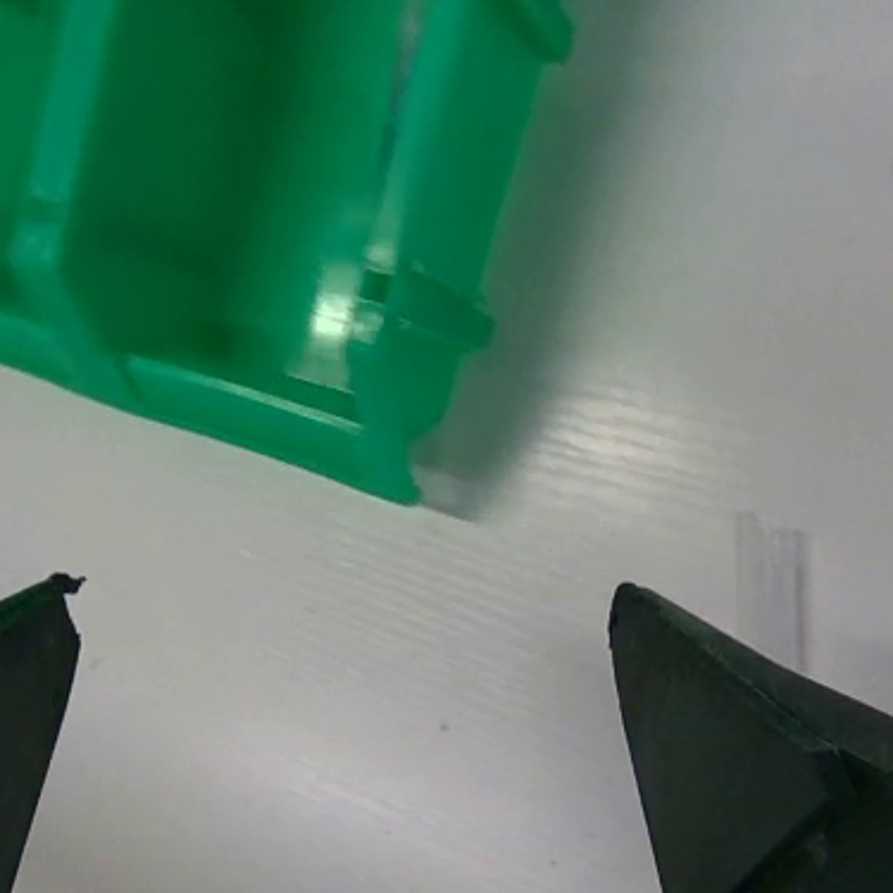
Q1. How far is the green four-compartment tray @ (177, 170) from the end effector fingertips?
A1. Roughly 203 millimetres

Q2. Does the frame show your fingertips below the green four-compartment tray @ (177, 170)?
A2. Yes

